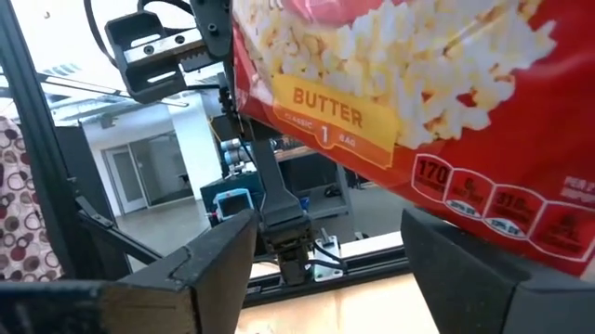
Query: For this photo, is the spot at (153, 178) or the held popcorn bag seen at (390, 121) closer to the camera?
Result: The held popcorn bag seen at (390, 121).
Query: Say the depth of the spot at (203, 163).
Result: 5.00 m.
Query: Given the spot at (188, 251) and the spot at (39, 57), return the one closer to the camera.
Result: The spot at (188, 251).
